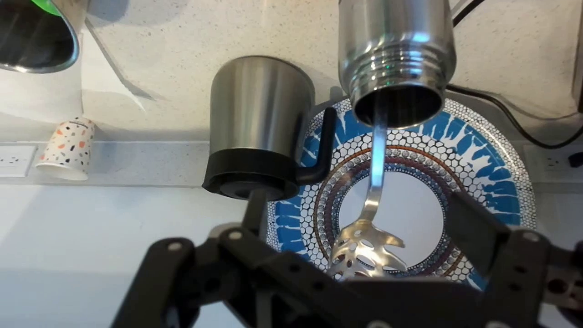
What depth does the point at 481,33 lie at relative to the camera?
413 mm

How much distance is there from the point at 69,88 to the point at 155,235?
31.7cm

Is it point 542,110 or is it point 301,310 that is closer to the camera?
point 301,310

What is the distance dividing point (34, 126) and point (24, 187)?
0.159 metres

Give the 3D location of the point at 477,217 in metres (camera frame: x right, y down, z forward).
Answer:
(0.073, 0.021, 0.133)

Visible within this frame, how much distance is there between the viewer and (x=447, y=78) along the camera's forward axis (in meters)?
0.201

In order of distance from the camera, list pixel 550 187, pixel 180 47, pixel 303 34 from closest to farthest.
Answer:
pixel 303 34 < pixel 180 47 < pixel 550 187

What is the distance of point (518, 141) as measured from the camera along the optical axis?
2.070ft

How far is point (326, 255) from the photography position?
58.3 centimetres

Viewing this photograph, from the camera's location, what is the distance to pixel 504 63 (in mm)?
459

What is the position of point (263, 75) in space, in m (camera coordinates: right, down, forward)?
(-0.043, -0.125, 0.464)

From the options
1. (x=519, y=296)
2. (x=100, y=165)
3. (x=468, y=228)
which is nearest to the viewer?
(x=519, y=296)

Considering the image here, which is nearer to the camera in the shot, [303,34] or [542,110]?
[303,34]

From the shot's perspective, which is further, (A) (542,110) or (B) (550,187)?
(B) (550,187)

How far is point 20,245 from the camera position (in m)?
0.722

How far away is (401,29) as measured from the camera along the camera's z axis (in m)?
0.187

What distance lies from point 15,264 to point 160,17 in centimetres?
64.9

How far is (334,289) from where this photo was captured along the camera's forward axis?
0.266ft

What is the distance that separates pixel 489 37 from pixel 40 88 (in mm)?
663

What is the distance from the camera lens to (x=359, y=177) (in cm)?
56.2

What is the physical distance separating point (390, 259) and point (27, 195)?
85.7 centimetres

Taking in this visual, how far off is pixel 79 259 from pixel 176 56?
0.496 m

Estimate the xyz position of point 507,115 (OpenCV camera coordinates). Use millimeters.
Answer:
(331, -76, 517)
